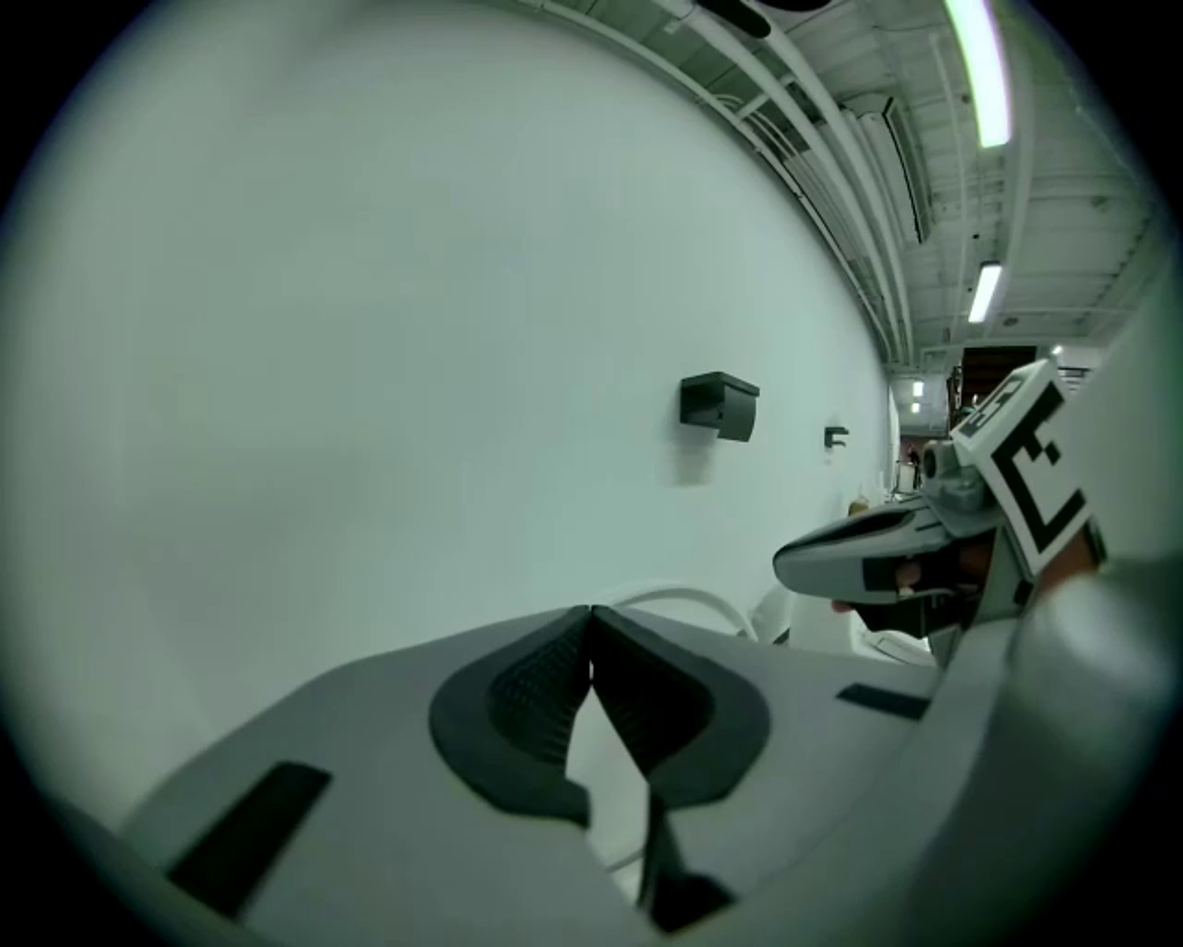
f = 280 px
The black holder measures 11.1 centimetres across.
The camera's distance to the black holder comes out to 51.6 centimetres.
